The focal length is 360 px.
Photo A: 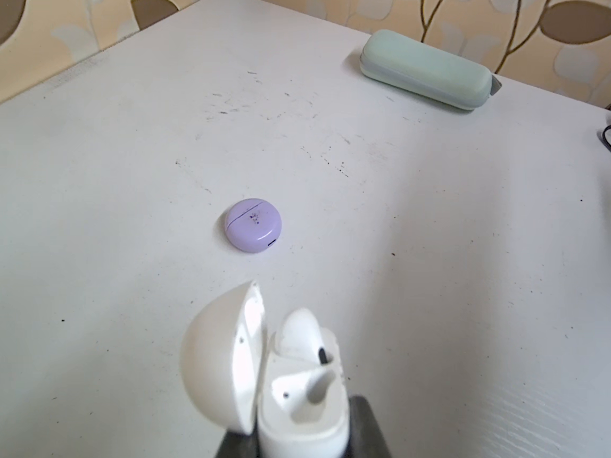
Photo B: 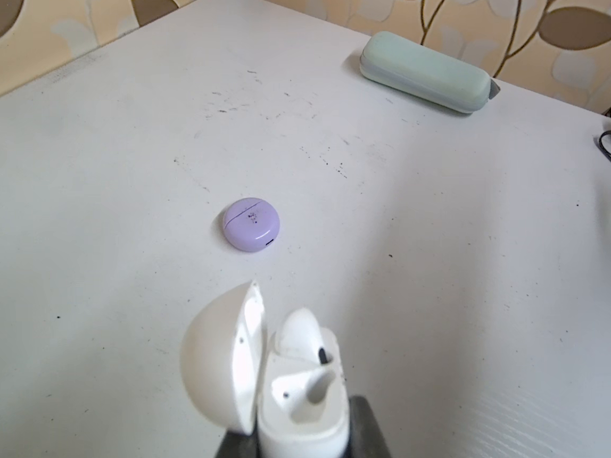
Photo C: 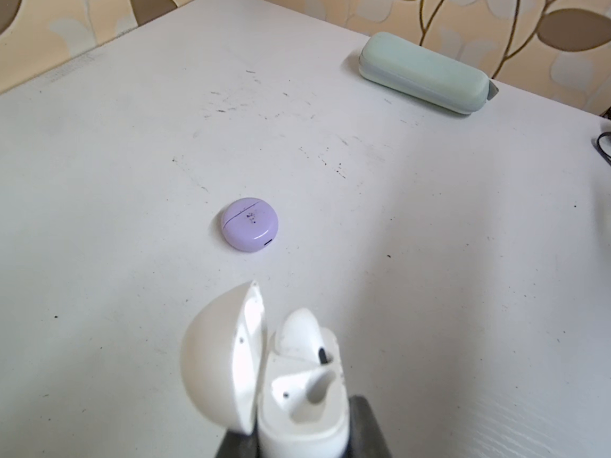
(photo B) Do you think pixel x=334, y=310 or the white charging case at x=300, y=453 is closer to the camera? The white charging case at x=300, y=453 is closest.
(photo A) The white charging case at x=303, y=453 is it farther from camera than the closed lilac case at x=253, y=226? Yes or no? no
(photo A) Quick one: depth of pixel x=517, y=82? Maybe 554 mm.
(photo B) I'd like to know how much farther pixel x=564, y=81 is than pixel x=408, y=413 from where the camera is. 333 mm farther.
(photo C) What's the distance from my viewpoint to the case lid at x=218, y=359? Its depth is about 83 mm.
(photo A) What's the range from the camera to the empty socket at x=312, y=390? It's about 89 mm away.
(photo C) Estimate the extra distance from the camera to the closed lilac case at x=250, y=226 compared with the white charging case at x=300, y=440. By about 230 mm.
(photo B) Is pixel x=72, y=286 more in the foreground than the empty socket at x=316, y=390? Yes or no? no
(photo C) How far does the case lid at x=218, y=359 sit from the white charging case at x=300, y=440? Around 24 mm.
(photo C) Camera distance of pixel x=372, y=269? Around 317 mm.
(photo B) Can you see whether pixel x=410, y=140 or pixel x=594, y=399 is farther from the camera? Pixel x=410, y=140 is further away.
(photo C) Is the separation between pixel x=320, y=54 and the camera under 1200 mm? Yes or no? yes
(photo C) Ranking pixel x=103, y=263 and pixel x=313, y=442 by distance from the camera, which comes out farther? That would be pixel x=103, y=263.
